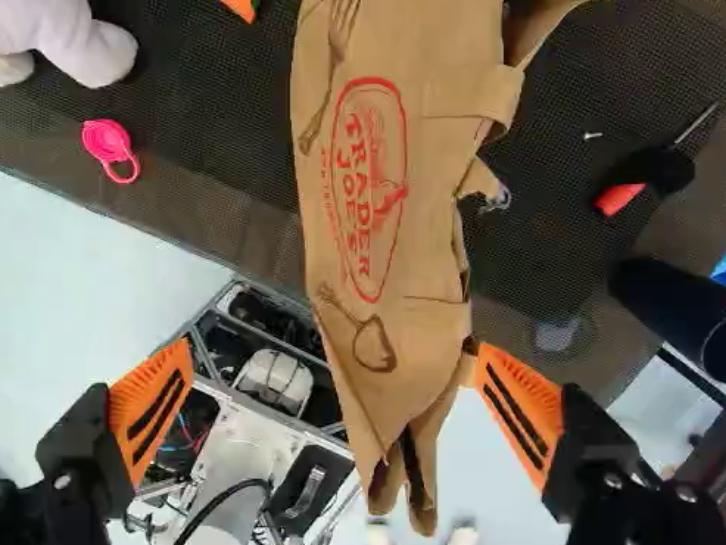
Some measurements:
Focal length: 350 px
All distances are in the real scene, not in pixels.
the spot at pixel (591, 205) to the spot at pixel (672, 286) straight line: 13 cm.
closer to camera (the spot at pixel (401, 480) vs the spot at pixel (295, 335)): The spot at pixel (401, 480).
dist the spot at pixel (228, 206) to the spot at pixel (603, 313): 56 cm.
sensor-to-spot at pixel (195, 217) distance: 49 cm.
depth to the spot at pixel (603, 313): 53 cm.
the spot at pixel (228, 206) camera range: 48 cm.
true distance the spot at pixel (295, 335) to the spot at pixel (195, 217): 60 cm.
the spot at pixel (672, 286) distance from lens: 42 cm.
